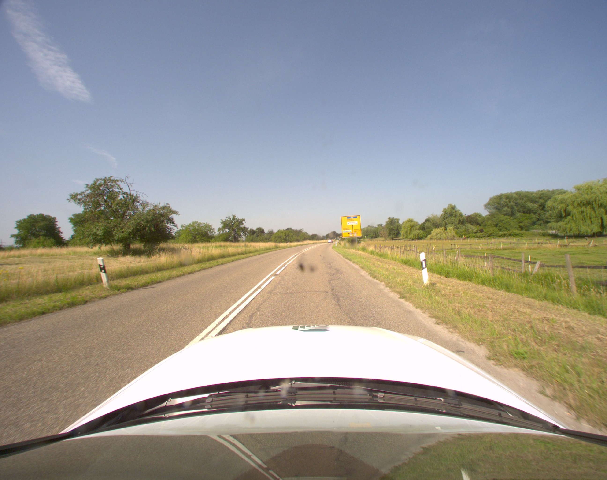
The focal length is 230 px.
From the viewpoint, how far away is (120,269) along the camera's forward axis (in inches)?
379

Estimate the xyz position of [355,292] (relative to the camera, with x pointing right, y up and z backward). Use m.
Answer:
(1.37, -1.53, -6.54)

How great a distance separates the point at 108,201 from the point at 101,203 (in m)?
1.49

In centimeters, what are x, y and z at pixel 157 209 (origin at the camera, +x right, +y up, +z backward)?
(-1411, 271, -2131)

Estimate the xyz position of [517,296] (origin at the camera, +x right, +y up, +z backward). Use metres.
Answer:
(6.21, -1.69, -6.73)

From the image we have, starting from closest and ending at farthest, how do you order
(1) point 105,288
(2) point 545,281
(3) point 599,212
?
(1) point 105,288, (2) point 545,281, (3) point 599,212

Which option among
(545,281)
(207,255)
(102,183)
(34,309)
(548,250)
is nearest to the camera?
(34,309)

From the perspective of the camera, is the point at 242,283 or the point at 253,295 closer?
the point at 253,295

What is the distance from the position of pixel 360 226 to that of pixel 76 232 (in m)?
94.8

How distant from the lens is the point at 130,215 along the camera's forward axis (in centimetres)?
2025

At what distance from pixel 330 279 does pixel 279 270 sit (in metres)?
3.51

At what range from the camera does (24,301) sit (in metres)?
5.61

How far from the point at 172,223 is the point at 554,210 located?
87178mm

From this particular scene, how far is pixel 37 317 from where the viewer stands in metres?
4.78

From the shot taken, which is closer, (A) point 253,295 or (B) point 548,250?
(A) point 253,295

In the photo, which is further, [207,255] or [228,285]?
[207,255]

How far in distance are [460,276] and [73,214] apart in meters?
109

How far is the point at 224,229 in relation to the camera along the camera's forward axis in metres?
67.8

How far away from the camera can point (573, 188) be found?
56.0 metres

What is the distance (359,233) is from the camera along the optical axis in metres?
36.3

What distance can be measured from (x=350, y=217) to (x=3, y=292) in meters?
34.3

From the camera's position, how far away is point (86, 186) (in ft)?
65.3

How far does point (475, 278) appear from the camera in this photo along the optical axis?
367 inches
